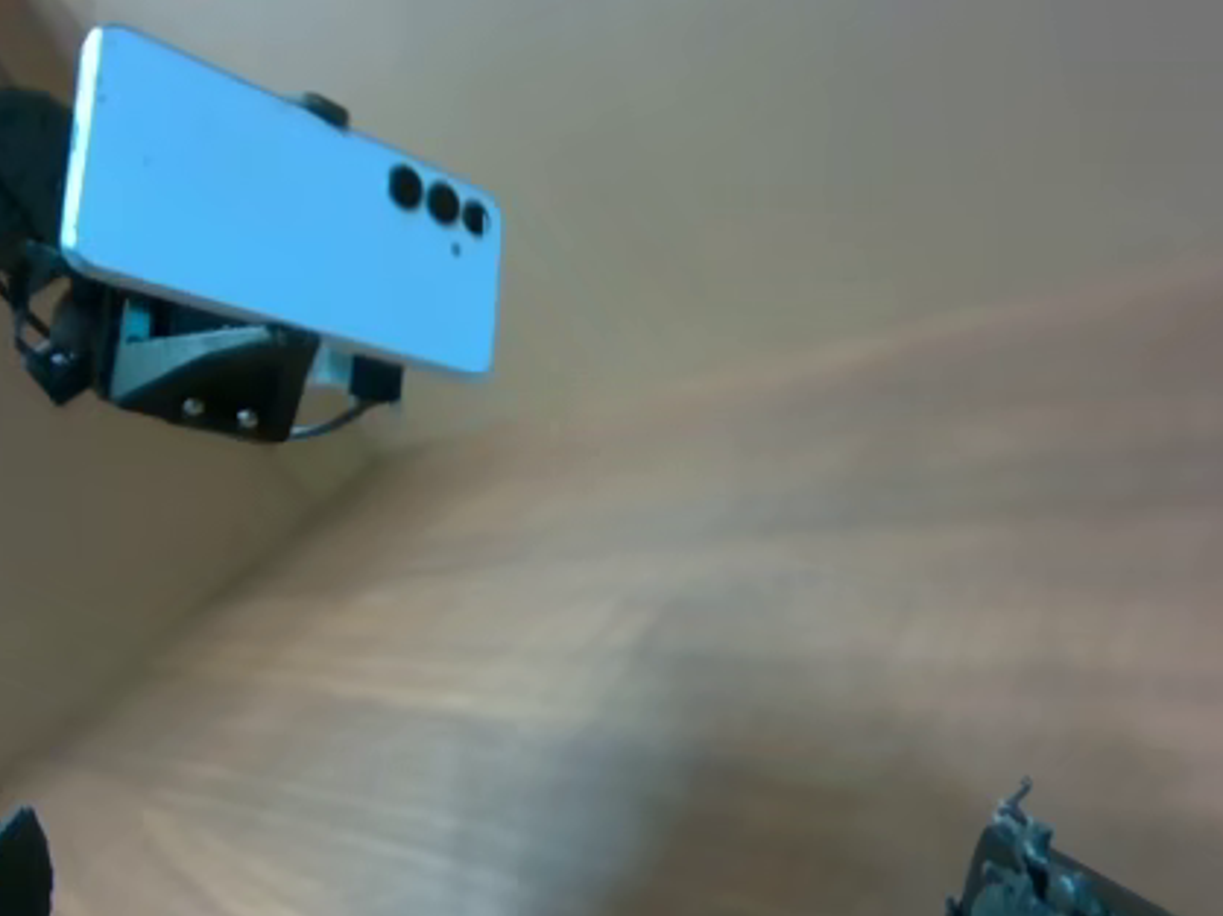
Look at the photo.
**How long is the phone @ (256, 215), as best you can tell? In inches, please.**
roughly 5.6 inches

